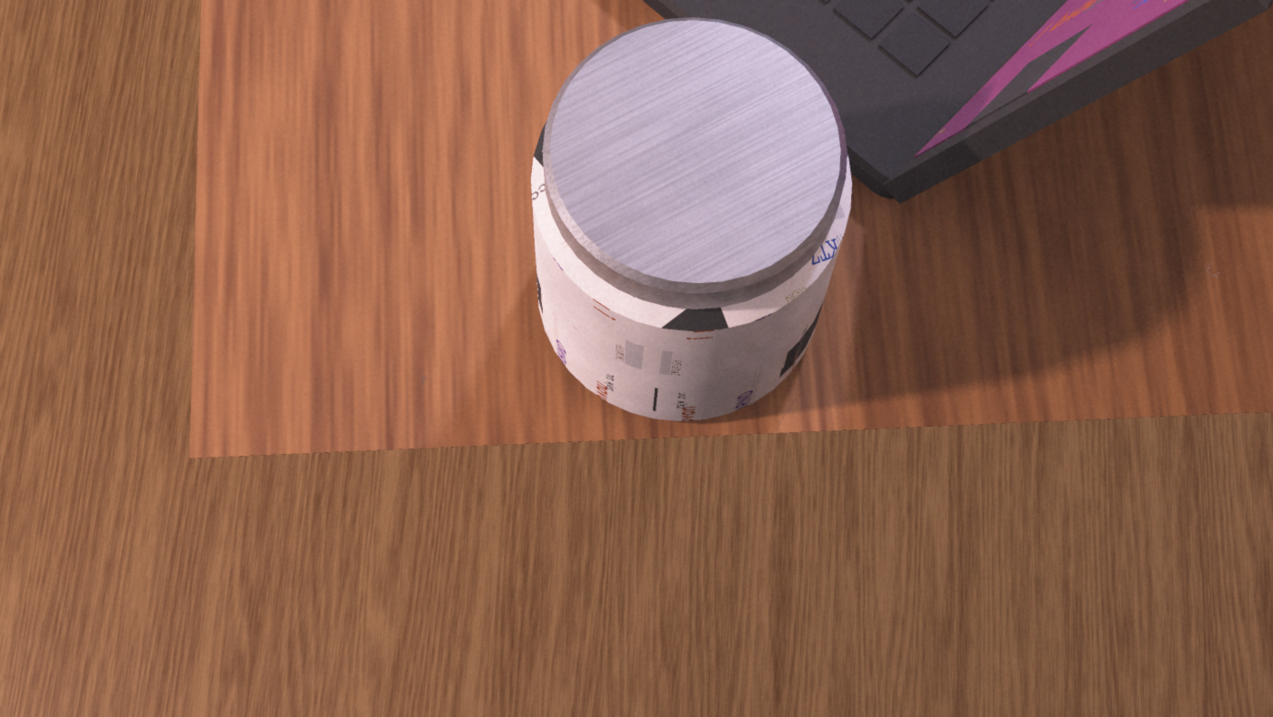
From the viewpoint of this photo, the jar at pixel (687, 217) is 51.0 cm away.
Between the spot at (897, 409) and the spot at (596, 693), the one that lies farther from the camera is the spot at (596, 693).
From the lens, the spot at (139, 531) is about 148.8 cm away.
